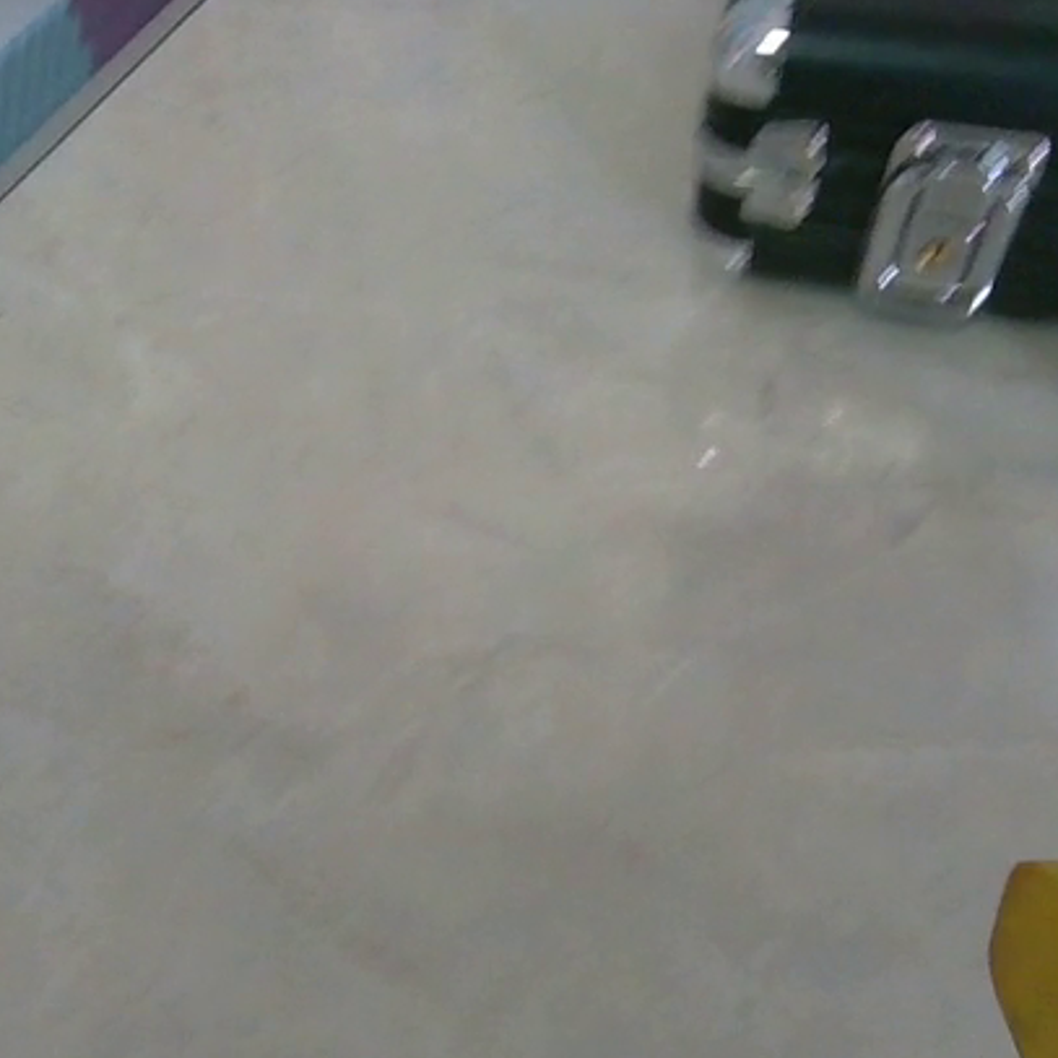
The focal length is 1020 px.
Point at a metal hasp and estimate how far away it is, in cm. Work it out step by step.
Pixel: (960, 183)
Endpoints: (878, 200), (1012, 236)
Size in pixels = sqrt((1012 - 878)^2 + (236 - 200)^2) = 139 px
Actual size: about 2.7 cm
Depth = focal length * actual size / size in pixels = 1020 * 2.7 / 139 = 19.8 cm
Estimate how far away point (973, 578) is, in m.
0.193
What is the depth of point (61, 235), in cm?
28.4
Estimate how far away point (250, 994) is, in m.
0.159
